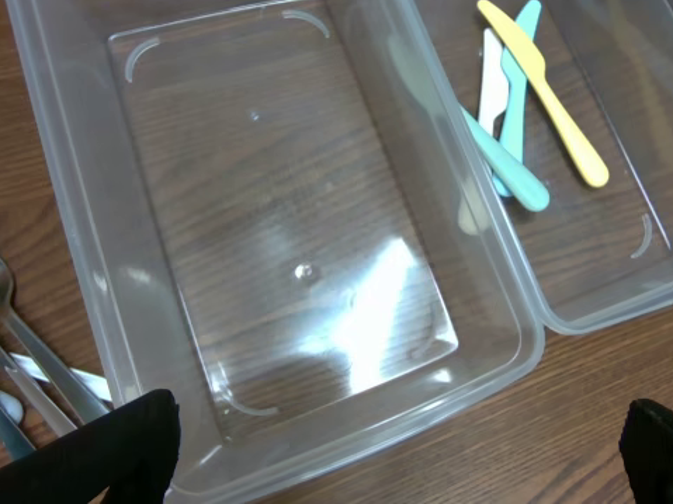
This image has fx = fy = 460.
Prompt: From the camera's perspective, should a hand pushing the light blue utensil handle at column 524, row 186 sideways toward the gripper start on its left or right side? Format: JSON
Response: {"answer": "right"}

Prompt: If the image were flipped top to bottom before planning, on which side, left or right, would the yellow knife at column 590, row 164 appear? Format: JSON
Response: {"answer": "right"}

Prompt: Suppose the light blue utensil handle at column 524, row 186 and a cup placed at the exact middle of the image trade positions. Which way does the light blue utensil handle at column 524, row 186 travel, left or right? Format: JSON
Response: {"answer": "left"}

